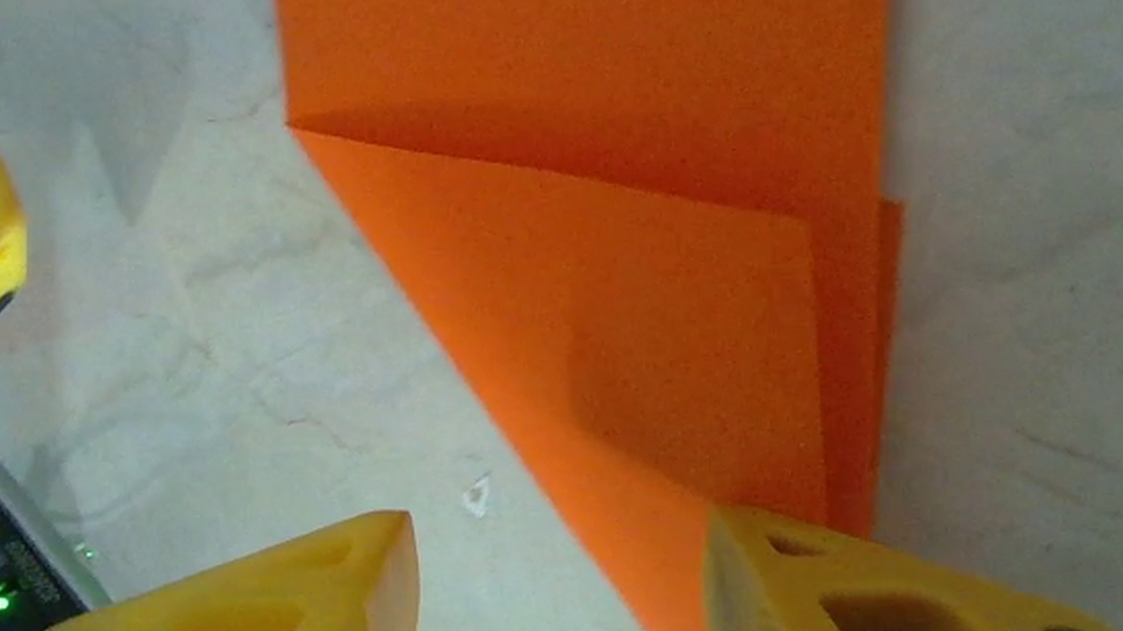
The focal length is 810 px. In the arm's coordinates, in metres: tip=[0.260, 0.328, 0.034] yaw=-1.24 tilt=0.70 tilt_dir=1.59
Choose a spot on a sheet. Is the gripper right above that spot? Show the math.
Sheet: pixel (575, 21)
Spot straight below the gripper: (648, 482)
Error right in the picture ≈ -0.011 m
Error up in the picture ≈ 0.059 m
Picture right, in the arm's axes = (cos(yaw), sin(yaw)) = (cos(-1.24), sin(-1.24)) = (0.325, -0.946)
Picture up, in the arm's axes = (-sin(yaw), cos(yaw)) = (0.946, 0.325)
Move = error right × picture right + error up × picture up = -0.011 × (0.325, -0.946) + 0.059 × (0.946, 0.325) = (0.052, 0.030) m
Goal = tip + move = (0.260, 0.328) + (0.052, 0.030) = (0.312, 0.358) m
Distance to move = √(0.052² + 0.030²) = 0.060 m
Lined up (within 0.02 m)? 0.060 ≥ 0.02, so no
